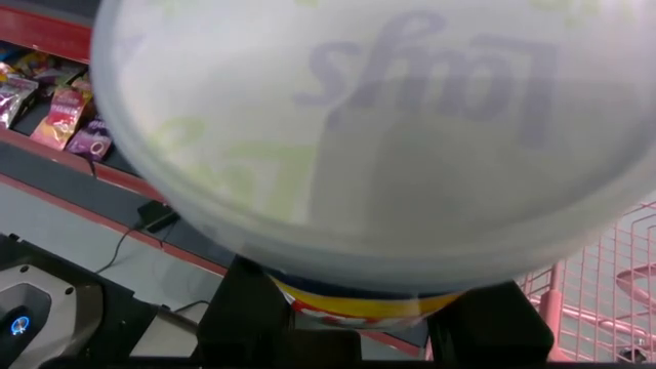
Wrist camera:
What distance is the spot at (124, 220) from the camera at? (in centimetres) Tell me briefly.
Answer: Along the camera's viewing axis, the spot at (124, 220) is 114.7 centimetres out.
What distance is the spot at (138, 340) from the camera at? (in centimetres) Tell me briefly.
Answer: Along the camera's viewing axis, the spot at (138, 340) is 29.3 centimetres out.
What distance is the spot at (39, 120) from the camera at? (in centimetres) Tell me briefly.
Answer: Along the camera's viewing axis, the spot at (39, 120) is 86.4 centimetres out.
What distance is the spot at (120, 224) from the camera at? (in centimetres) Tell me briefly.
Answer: Along the camera's viewing axis, the spot at (120, 224) is 114.9 centimetres out.
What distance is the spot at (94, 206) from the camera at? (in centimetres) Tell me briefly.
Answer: Along the camera's viewing axis, the spot at (94, 206) is 118.2 centimetres out.
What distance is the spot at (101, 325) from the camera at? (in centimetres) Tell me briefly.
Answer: Along the camera's viewing axis, the spot at (101, 325) is 32.0 centimetres out.
